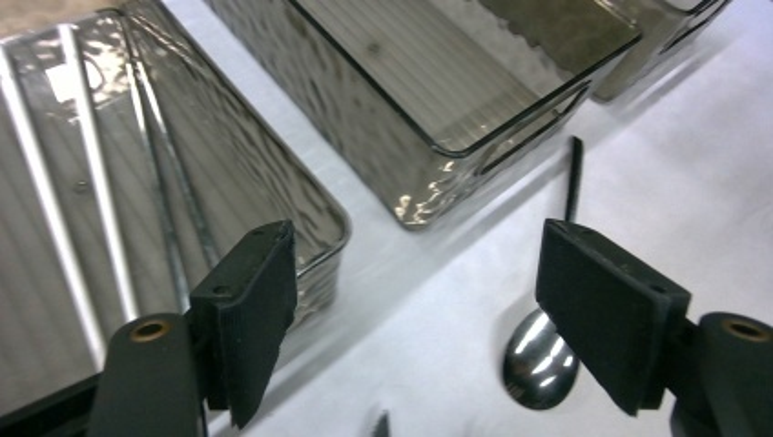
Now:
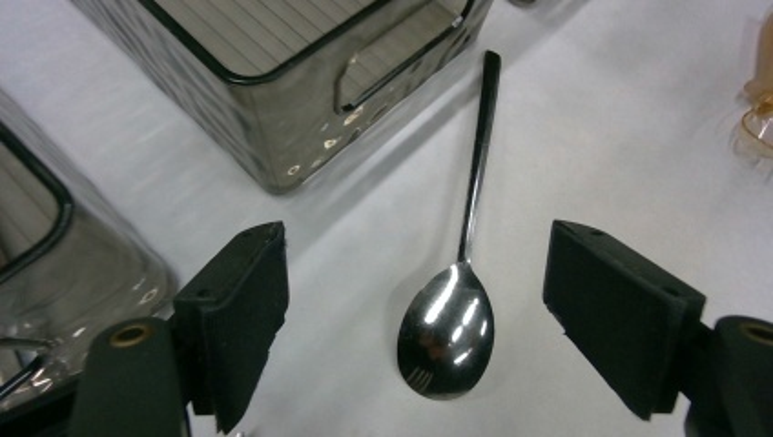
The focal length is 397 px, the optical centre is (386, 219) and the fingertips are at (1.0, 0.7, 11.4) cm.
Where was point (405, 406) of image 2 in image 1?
[505, 411]
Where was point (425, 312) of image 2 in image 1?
[524, 338]
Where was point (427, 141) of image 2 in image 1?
[524, 203]
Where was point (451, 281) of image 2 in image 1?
[540, 319]
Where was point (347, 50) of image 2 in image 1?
[511, 132]
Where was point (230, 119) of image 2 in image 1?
[410, 174]
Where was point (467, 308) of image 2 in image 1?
[555, 343]
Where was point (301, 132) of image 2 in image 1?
[449, 187]
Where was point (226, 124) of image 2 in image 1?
[399, 177]
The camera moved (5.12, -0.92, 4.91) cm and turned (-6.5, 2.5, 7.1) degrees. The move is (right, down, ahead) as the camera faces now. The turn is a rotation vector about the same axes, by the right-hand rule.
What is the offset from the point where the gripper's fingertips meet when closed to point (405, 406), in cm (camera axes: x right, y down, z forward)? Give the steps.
In image 1: (505, 411)
Lens distortion: small
With the camera's turn undone = (505, 411) rotated by (6.5, -2.5, -7.1) degrees = (500, 342)
Shift in x = 500 - 405 = 95 px
Pixels from centre = 500 - 386 = 114 px
Depth = (focal length · move right - pixels from centre · move ahead) / shift = (397 · 5.12 - 114 · 4.91) / 95 = (2032.64 - 559.74) / 95 = 1472.9 / 95 = 15.5 cm
Right of the camera = (x - centre x) · depth / focal length = (405 - 386) · 15.5 / 397 = 0.7 cm
Down from the camera = (y - centre y) · depth / focal length = (406 - 219) · 15.5 / 397 = 7.3 cm
From the fingertips = (right, down, depth) - fingertips = (0.7, 7.3, 15.5) - (1.0, 0.7, 11.4) = (-0.3, 6.6, 4.1) cm
Is that point where the fingertips would close? no
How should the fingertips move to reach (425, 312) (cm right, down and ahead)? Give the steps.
In image 1: (524, 338)
Lens distortion: small
With the camera's turn undone = (524, 338) rotated by (6.5, -2.5, -7.1) degrees = (512, 273)
Shift in x = 512 - 425 = 87 px
Pixels from centre = 512 - 386 = 126 px
Depth = (focal length · move right - pixels from centre · move ahead) / shift = (397 · 5.12 - 126 · 4.91) / 87 = (2032.64 - 618.66) / 87 = 1413.98 / 87 = 16.3 cm
Right of the camera = (x - centre x) · depth / focal length = (425 - 386) · 16.3 / 397 = 1.6 cm
Down from the camera = (y - centre y) · depth / focal length = (312 - 219) · 16.3 / 397 = 3.8 cm
From the fingertips = (right, down, depth) - fingertips = (1.6, 3.8, 16.3) - (1.0, 0.7, 11.4) = (0.6, 3.1, 4.9) cm
Is that point where the fingertips would close? no
